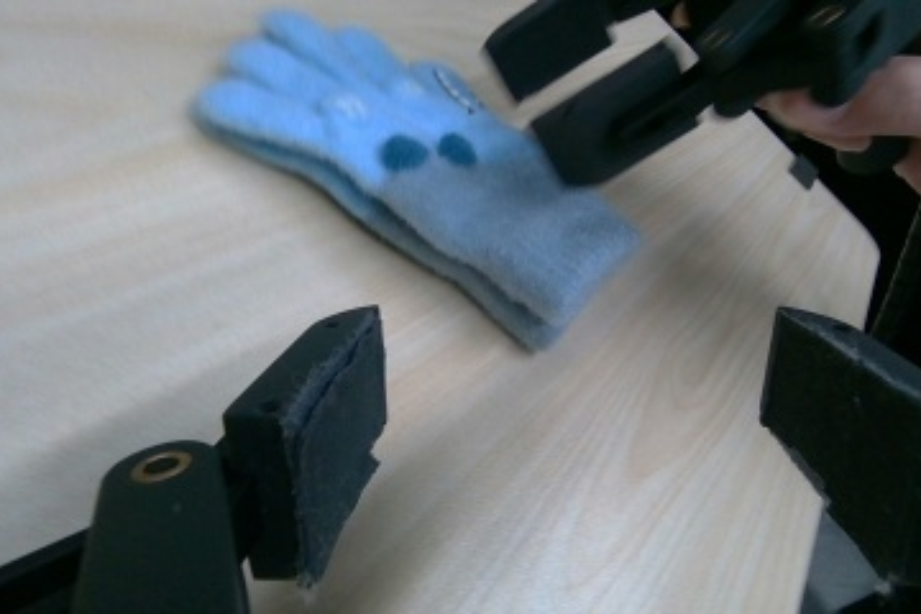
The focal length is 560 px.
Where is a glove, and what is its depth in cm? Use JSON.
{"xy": [423, 180], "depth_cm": 15.9}
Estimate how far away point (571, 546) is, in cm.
14.5
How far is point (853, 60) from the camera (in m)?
0.12
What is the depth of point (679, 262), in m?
0.25
